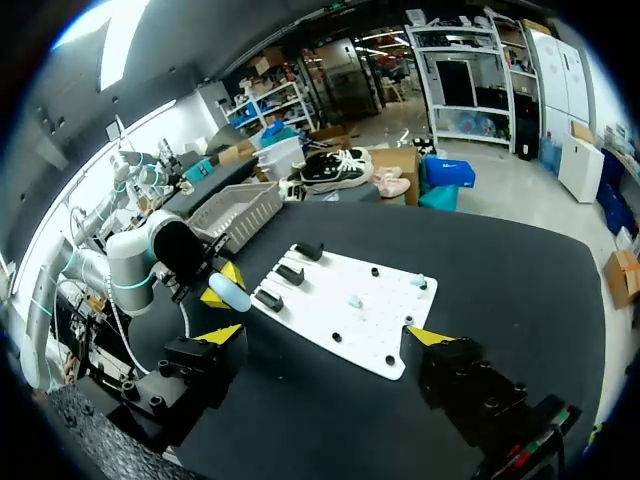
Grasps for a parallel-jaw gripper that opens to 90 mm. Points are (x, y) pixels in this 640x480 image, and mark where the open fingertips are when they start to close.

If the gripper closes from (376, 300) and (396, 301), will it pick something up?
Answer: No

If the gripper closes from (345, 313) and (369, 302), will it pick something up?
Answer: Yes

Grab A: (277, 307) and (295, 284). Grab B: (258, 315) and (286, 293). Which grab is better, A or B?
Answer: B

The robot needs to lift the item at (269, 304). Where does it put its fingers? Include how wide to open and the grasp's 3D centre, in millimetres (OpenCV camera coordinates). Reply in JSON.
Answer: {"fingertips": [[265, 313], [279, 294]], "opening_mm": 42, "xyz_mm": [-90, 91, 348]}

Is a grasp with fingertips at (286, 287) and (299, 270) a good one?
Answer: Yes

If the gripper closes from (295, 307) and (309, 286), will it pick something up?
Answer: No

